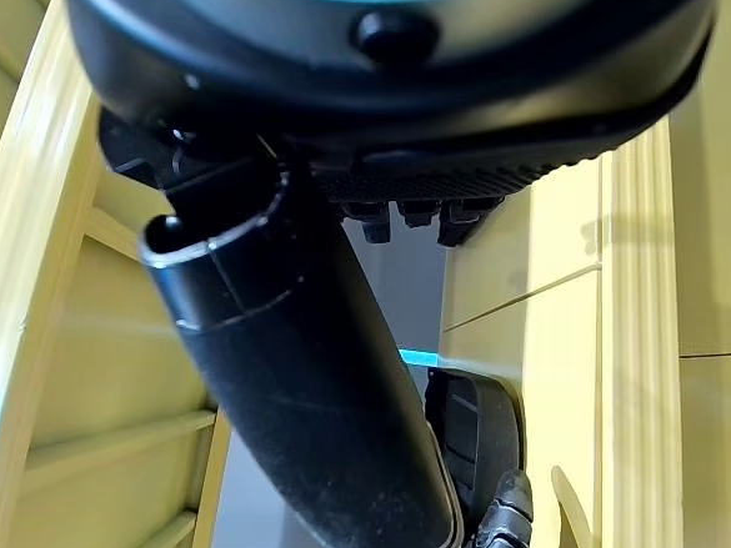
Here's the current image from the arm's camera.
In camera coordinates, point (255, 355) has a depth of 6.2 centimeters.
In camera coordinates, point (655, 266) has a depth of 24.5 centimeters.
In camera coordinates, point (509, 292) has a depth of 39.6 centimeters.
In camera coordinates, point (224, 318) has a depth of 6.0 centimeters.
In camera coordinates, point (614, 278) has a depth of 24.2 centimeters.
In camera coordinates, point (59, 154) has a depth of 25.1 centimeters.
